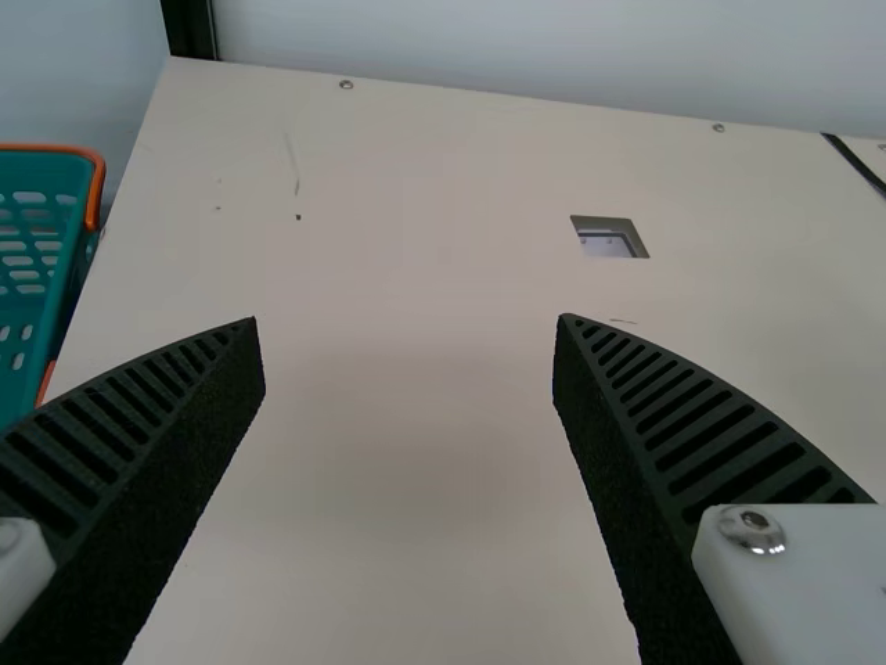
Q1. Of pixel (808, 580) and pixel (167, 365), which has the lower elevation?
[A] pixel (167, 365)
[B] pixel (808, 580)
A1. A

